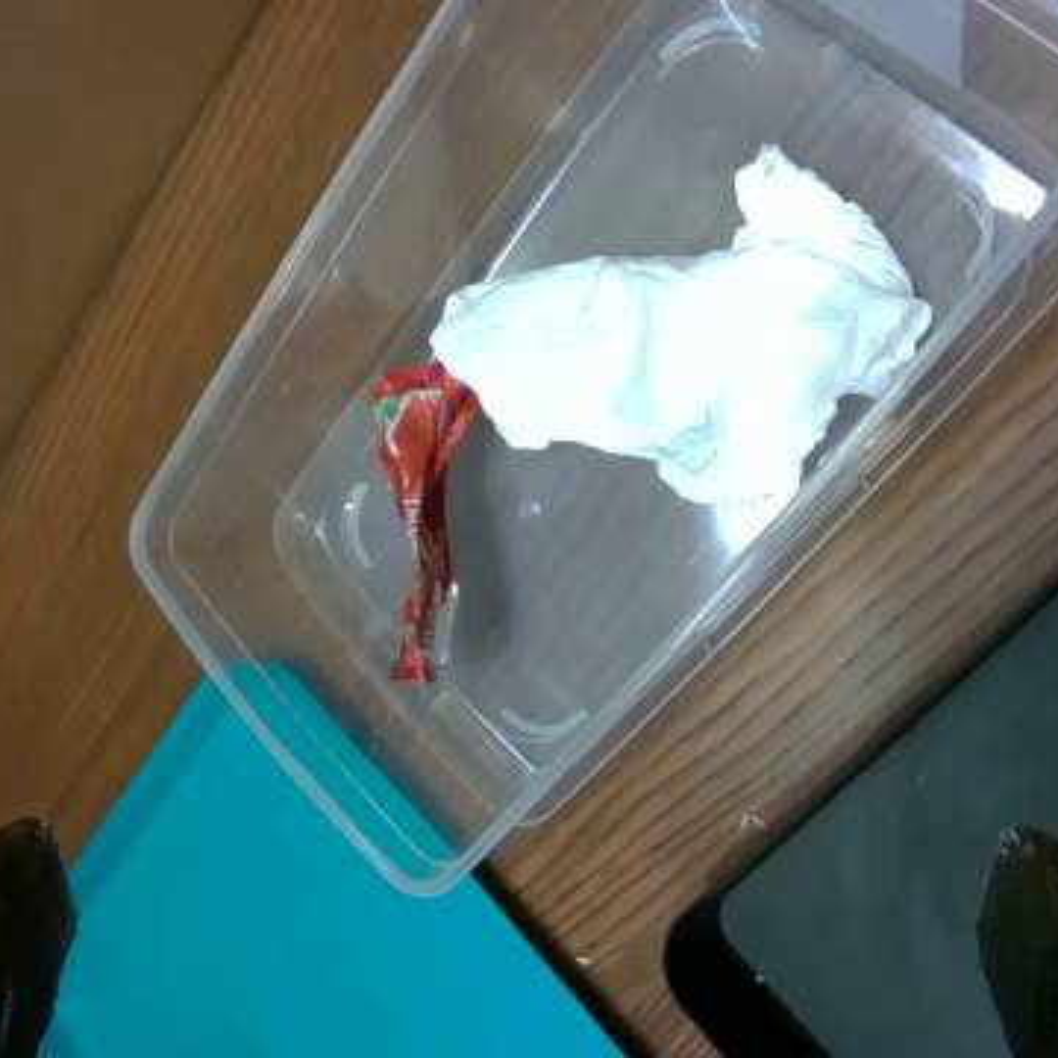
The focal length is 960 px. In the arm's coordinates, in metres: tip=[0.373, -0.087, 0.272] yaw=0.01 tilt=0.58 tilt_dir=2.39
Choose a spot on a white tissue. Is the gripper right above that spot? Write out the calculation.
White tissue: at (683, 362)
Going straight down, the gripper lands at: (854, 590)
Gap right in the picture ≈ -0.056 m
Gap up in the picture ≈ 0.082 m
Picture right, in the arm's axes = (cos(yaw), sin(yaw)) = (cos(0.01), sin(0.01)) = (1.000, 0.010)
Picture up, in the arm's axes = (-sin(yaw), cos(yaw)) = (-0.010, 1.000)
Move = gap right × picture right + gap up × picture up = -0.056 × (1.000, 0.010) + 0.082 × (-0.010, 1.000) = (-0.057, 0.081) m
New position = tip + move = (0.373, -0.087) + (-0.057, 0.081) = (0.316, -0.006) m
Distance to move = √((-0.057)² + 0.081²) = 0.099 m
Lined up (within 0.02 m)? 0.099 ≥ 0.02, so no
